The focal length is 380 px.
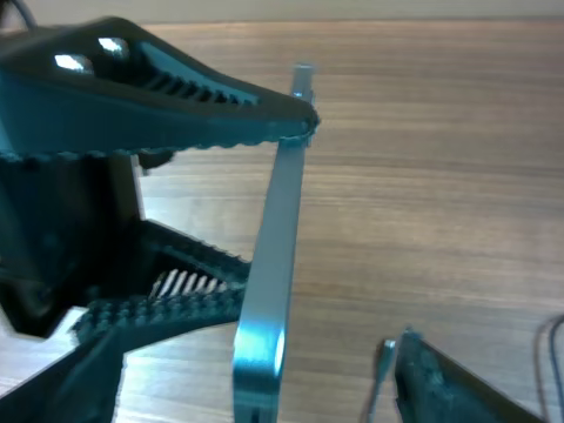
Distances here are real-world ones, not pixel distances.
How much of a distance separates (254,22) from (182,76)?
0.50 meters

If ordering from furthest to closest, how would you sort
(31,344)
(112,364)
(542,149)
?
(542,149) → (31,344) → (112,364)

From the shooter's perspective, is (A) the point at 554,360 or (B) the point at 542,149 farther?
(B) the point at 542,149

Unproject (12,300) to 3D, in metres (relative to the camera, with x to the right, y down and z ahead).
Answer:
(-0.096, 0.032, 0.130)

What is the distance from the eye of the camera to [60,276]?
13.0cm

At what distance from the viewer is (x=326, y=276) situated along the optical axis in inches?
16.52

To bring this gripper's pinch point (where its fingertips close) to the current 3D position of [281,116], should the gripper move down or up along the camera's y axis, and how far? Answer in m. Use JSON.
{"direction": "up", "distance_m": 0.062}

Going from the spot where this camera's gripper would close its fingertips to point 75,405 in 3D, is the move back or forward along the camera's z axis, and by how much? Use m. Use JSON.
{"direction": "back", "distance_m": 0.024}

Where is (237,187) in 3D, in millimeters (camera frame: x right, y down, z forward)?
(-54, -29, 465)

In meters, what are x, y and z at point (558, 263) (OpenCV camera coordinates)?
(0.289, 0.055, 0.413)

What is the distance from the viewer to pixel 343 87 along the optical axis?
0.51 m

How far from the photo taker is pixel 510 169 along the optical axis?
1.492 ft

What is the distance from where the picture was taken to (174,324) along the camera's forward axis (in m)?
0.14

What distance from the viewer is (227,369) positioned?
388mm

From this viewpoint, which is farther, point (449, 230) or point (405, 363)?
point (449, 230)

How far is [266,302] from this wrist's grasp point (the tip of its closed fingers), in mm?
34

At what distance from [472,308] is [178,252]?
0.34m

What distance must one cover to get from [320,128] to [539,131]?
10.28 inches

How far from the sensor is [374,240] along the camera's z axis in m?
0.43

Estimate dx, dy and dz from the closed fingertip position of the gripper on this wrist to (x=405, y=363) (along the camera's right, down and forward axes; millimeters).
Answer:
(35, 1, -4)

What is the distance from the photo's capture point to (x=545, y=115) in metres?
0.48

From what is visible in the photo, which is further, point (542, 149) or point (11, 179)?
point (542, 149)

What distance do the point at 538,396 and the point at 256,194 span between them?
1.134 feet

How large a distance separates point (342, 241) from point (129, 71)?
341 mm

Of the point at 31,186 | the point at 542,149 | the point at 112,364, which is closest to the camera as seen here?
the point at 112,364

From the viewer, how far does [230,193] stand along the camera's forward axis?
1.517 ft

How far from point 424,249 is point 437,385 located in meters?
0.37
